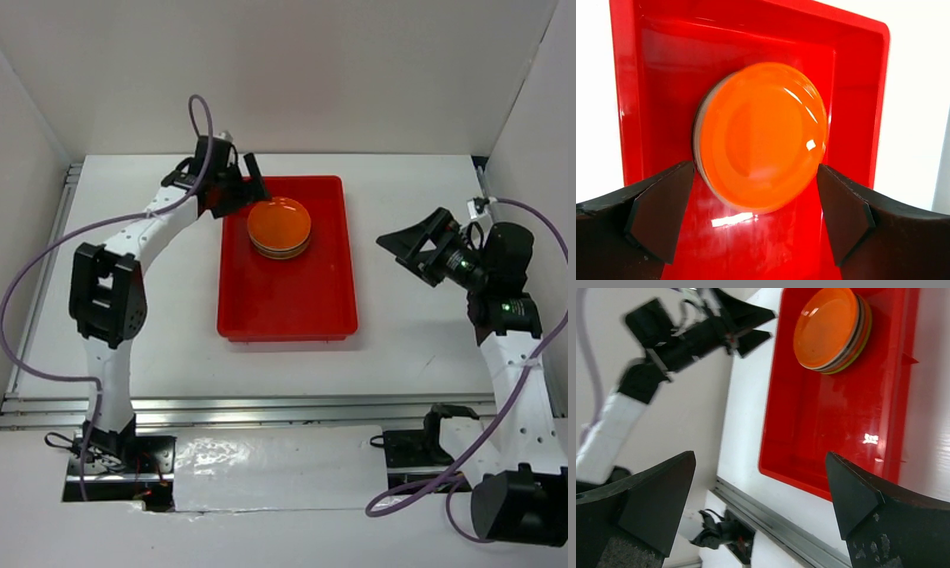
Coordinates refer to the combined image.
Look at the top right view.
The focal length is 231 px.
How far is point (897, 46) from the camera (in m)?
0.411
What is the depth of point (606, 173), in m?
0.226
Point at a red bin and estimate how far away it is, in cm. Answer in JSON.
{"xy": [850, 87], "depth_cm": 32.0}
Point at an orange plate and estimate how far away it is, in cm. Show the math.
Position in the image: (763, 137)
Opposite edges: (703, 179), (819, 94)
Apparent span = √((819 − 703)² + (179 − 94)²) = 144 px
True span ≈ 15.8 cm
Depth = focal length × true span / apparent span = 231 × 15.8 / 144 = 25.3 cm
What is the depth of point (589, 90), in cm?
20.9
